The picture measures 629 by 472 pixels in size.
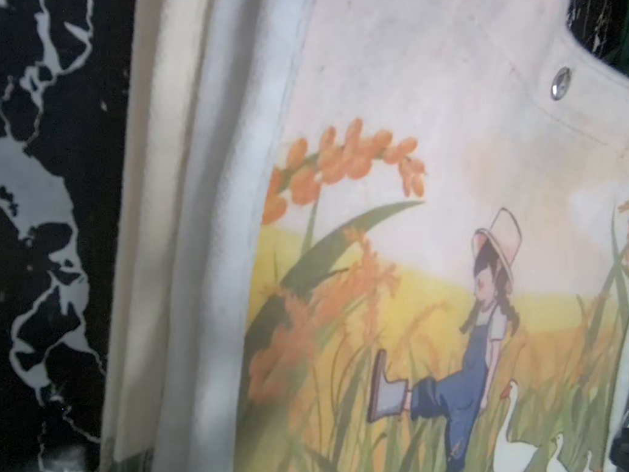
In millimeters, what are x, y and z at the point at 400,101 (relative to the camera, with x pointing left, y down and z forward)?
(-22, -34, 122)

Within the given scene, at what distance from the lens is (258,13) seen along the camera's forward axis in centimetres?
9.3

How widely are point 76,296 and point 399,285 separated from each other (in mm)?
100

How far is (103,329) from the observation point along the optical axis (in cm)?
9.8

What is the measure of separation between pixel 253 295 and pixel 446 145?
78mm

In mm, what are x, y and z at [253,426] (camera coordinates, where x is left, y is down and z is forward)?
(19, 53, 115)

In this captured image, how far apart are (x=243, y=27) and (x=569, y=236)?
0.194 meters

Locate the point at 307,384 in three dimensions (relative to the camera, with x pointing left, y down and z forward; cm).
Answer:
(0.3, 4.4, 12.5)

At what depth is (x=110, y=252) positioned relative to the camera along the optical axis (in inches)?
3.81

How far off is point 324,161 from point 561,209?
149mm

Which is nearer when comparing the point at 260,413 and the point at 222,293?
the point at 222,293

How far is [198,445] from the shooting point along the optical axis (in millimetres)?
89

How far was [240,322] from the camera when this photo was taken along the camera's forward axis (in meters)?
0.096

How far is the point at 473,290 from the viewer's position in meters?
0.173

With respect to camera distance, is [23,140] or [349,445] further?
[349,445]

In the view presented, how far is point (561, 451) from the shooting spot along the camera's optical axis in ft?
0.877

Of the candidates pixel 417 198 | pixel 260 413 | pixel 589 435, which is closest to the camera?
pixel 260 413

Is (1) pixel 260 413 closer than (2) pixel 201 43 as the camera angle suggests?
No

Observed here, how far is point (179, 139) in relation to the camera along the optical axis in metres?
0.090

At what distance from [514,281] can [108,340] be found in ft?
0.554

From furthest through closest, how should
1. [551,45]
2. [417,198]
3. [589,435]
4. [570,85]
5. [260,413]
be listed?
1. [589,435]
2. [570,85]
3. [551,45]
4. [417,198]
5. [260,413]

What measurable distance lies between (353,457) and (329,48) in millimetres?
125

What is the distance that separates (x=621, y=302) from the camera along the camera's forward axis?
283mm
